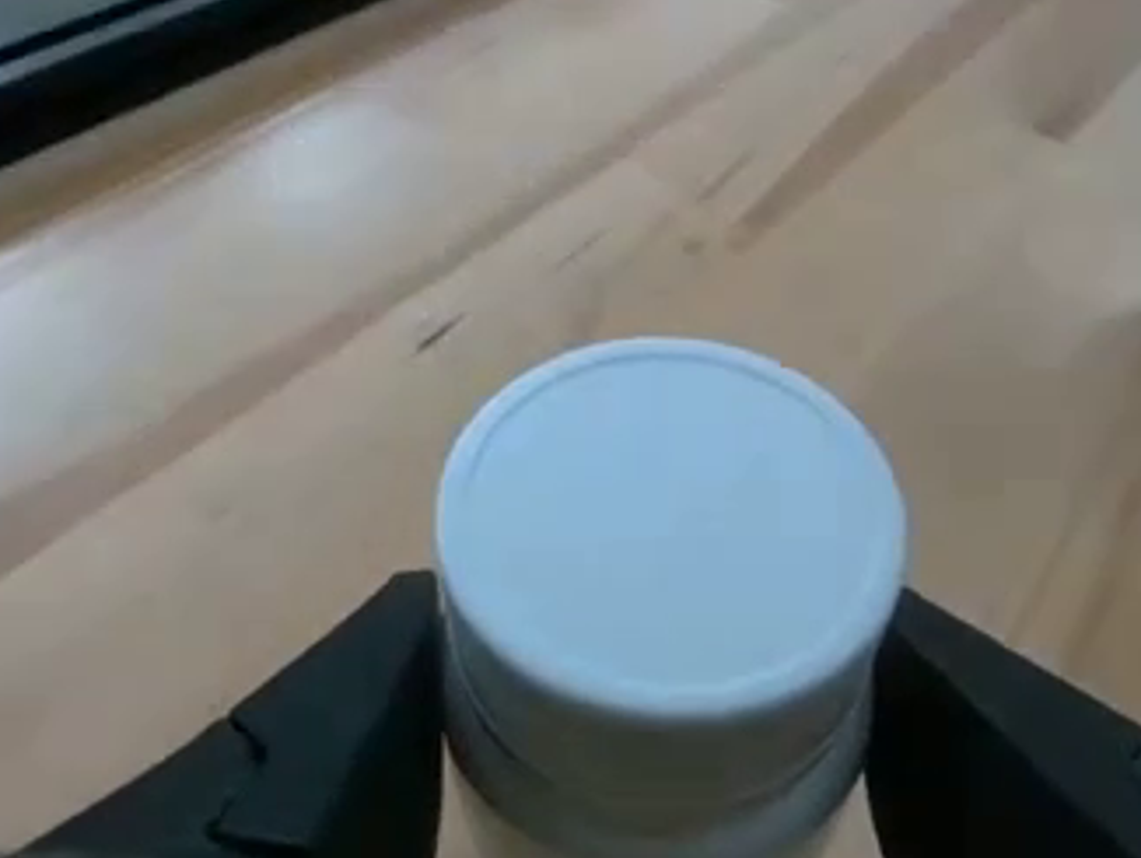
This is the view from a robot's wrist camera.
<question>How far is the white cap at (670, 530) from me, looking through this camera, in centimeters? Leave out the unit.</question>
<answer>8.6</answer>
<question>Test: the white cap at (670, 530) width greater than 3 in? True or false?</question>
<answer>false</answer>
